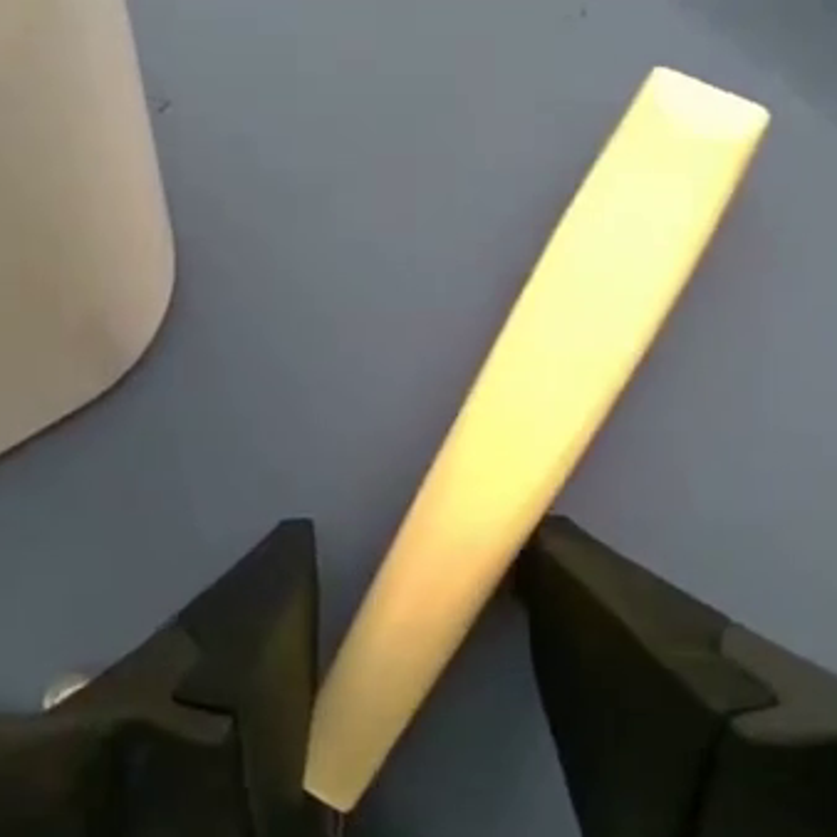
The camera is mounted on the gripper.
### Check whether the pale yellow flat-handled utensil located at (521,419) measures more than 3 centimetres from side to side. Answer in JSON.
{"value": false}

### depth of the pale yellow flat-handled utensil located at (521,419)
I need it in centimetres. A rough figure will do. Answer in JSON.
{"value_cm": 9}

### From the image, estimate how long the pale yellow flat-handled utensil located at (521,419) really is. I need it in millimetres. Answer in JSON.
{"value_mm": 96}

